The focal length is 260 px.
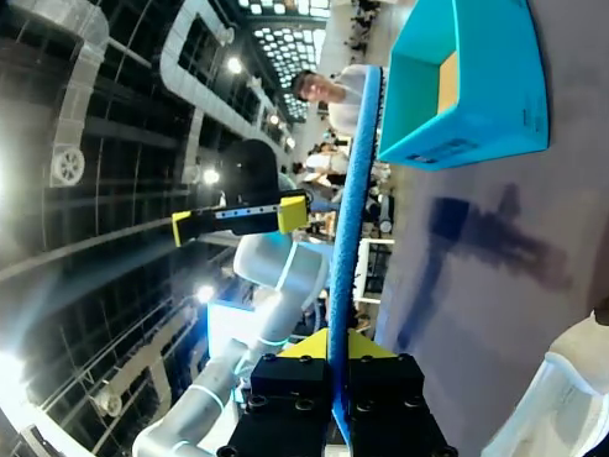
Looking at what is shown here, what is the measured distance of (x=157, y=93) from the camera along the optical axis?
4280 millimetres

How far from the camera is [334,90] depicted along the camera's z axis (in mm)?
1397

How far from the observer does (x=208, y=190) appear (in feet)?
21.364

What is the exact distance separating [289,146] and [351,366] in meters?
7.976

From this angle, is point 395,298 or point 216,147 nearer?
point 395,298

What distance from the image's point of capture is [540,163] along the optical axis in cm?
20.7

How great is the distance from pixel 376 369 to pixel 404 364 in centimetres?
1.0

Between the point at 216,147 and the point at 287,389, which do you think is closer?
the point at 287,389

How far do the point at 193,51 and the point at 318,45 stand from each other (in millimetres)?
3407

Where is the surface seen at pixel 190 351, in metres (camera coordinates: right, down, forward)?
(-3.112, 3.184, 5.892)

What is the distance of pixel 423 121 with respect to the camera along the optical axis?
1.743 feet

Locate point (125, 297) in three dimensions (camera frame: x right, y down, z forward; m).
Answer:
(-3.643, 1.311, 4.186)

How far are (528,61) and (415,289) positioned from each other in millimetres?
538

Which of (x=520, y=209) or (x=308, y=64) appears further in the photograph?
(x=308, y=64)

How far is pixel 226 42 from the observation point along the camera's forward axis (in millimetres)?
5338

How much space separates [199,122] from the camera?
5.595 meters

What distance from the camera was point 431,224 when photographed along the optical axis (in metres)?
0.534
